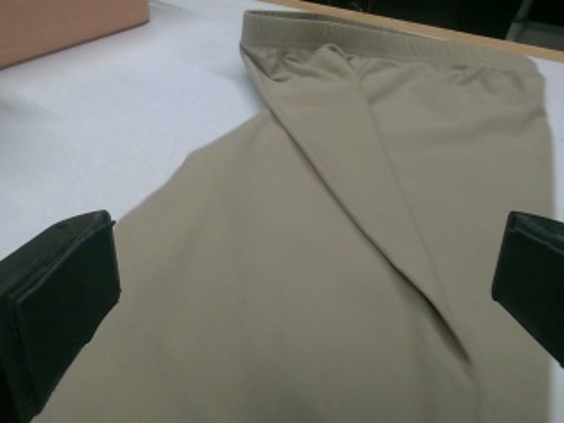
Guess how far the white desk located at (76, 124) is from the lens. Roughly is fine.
That's 0.27 m.

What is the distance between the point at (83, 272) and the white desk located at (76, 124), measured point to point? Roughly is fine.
I'd say 0.24 m.

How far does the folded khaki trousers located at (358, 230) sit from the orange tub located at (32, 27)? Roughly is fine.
Straight line: 0.35 m.

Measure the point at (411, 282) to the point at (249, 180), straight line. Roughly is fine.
0.11 m or so.

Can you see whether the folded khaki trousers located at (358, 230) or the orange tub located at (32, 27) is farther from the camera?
I think the orange tub.

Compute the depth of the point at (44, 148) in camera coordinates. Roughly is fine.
0.25 m, roughly.

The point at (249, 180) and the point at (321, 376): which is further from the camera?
Probably the point at (249, 180).

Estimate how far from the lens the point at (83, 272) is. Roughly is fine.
0.07 m or so.

